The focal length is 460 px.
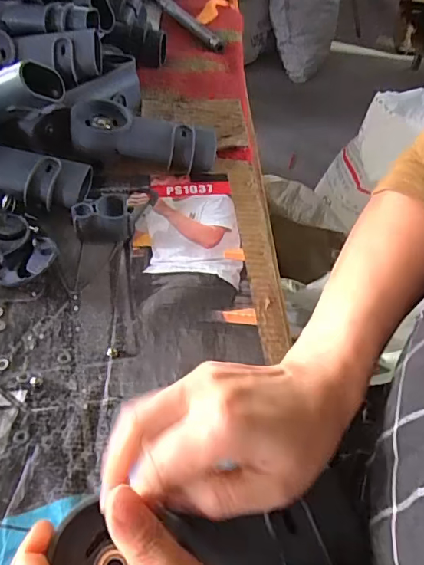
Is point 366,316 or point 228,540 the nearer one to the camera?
point 228,540

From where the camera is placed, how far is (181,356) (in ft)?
1.198

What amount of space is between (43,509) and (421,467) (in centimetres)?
22.0

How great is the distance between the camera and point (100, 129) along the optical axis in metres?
0.486

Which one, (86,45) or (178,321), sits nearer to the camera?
(178,321)

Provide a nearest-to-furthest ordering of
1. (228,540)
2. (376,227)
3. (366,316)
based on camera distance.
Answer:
(228,540) < (366,316) < (376,227)

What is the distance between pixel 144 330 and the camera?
1.267 ft

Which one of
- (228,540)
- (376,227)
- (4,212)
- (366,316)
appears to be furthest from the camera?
(4,212)

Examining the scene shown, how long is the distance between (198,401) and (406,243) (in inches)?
6.68

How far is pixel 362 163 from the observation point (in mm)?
985

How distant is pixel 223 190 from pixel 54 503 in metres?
0.337

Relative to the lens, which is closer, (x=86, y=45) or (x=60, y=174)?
(x=60, y=174)

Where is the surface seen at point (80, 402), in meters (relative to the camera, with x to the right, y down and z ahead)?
(-0.097, 0.088, 0.340)

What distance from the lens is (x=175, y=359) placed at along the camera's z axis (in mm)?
363

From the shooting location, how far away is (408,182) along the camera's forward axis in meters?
0.313

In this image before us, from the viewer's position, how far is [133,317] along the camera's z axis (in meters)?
0.393

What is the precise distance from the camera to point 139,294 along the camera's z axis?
407 mm

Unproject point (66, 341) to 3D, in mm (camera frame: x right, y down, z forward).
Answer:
(-119, 48, 372)

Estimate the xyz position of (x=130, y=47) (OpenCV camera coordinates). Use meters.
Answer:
(-0.122, -0.355, 0.665)

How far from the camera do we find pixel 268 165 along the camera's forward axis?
1.988 meters

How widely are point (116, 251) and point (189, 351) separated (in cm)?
13.5

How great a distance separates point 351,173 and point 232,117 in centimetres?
51.4
